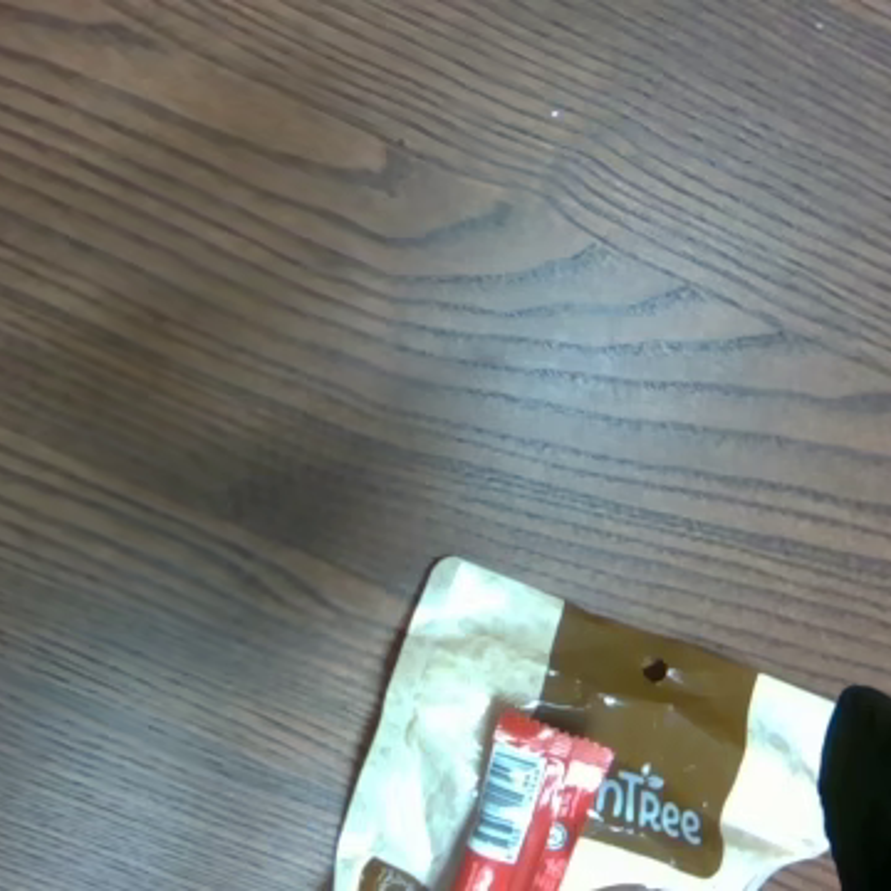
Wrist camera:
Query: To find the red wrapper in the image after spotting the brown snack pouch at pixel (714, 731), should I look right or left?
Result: Left.
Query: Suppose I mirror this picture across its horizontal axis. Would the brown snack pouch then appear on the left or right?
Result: Right.
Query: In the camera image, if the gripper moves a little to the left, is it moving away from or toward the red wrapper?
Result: Away from.
